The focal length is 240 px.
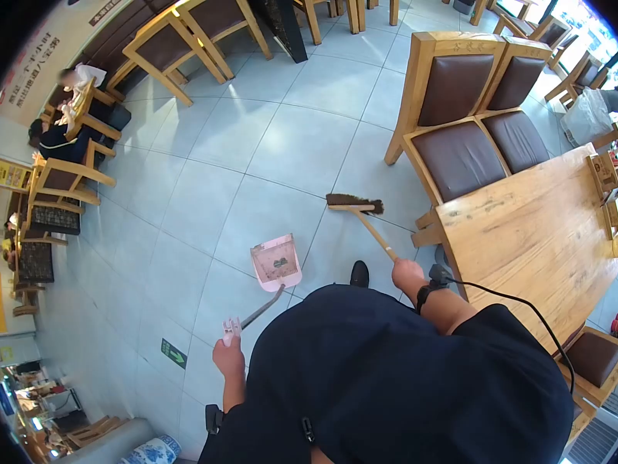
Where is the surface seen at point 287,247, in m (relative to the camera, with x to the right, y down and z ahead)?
(-0.117, 0.087, 1.295)

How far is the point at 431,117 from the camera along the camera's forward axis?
0.819m

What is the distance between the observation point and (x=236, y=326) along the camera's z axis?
0.579m

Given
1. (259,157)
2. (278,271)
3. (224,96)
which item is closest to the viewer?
(278,271)

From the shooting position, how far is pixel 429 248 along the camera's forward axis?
1.340 meters

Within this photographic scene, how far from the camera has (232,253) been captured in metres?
1.516

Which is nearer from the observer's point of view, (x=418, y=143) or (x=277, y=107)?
(x=418, y=143)

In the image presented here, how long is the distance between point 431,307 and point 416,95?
730mm

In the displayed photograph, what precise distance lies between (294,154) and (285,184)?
8.60 inches

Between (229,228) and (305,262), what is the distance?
22.27 inches

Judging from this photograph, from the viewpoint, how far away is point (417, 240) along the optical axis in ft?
4.120

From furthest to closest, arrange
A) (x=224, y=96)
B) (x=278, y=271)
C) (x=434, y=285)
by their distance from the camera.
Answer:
(x=224, y=96) → (x=278, y=271) → (x=434, y=285)

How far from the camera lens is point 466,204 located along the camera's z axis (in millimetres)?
576

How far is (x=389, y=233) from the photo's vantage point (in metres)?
1.335

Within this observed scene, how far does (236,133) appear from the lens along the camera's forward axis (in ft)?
5.350

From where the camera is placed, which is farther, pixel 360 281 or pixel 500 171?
pixel 360 281

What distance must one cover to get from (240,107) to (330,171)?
95.2 centimetres

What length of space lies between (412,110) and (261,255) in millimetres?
1041

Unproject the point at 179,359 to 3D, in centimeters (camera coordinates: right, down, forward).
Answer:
(-103.3, 96.5, 146.3)

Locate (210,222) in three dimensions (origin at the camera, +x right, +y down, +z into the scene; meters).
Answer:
(-0.692, -0.074, 1.562)

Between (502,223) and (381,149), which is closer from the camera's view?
(502,223)

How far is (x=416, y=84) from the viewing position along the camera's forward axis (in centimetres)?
63.9

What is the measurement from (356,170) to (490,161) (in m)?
0.812
